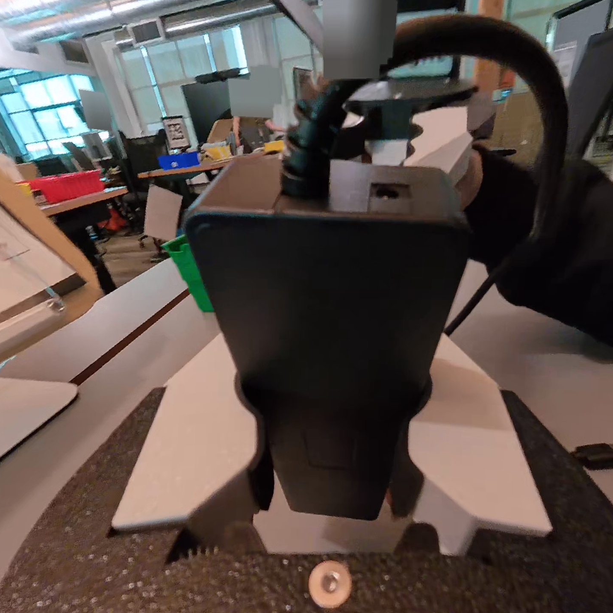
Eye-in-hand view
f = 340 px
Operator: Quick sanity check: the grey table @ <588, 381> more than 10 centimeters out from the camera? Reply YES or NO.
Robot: YES
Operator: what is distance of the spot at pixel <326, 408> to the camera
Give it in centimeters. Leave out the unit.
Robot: 9
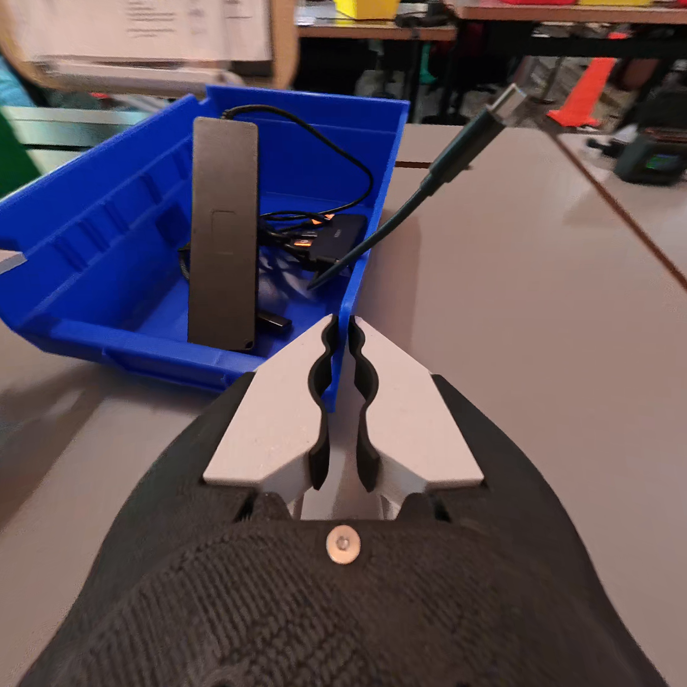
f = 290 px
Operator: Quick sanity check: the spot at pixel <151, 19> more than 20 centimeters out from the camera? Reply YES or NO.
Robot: YES
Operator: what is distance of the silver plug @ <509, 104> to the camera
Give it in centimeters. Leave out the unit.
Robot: 8
